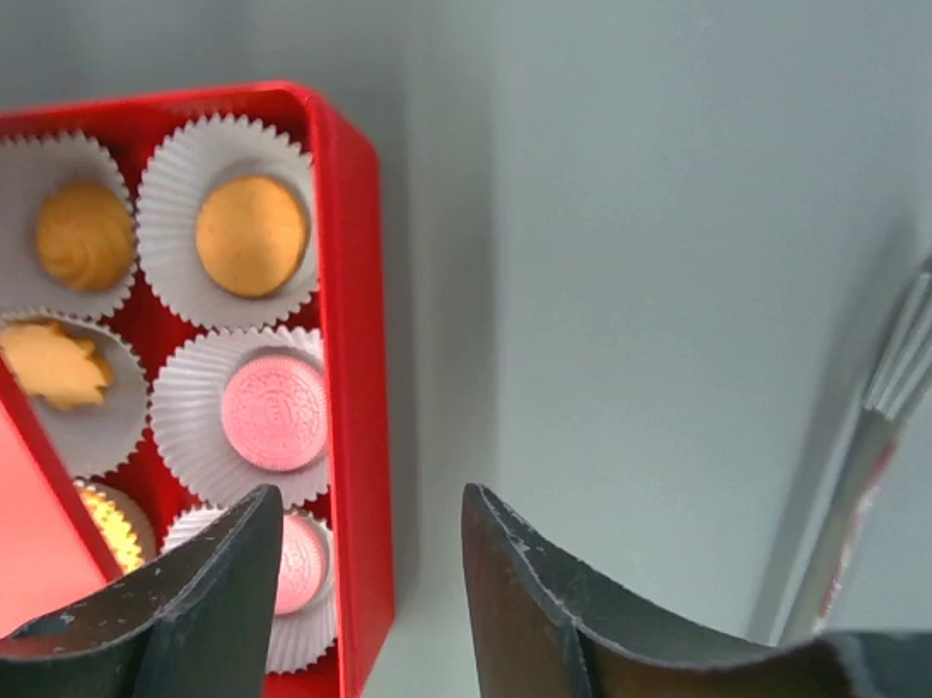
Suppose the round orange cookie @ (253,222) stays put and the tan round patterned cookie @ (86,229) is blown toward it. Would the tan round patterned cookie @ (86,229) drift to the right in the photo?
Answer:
Yes
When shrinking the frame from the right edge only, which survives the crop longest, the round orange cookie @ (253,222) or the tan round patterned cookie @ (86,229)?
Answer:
The tan round patterned cookie
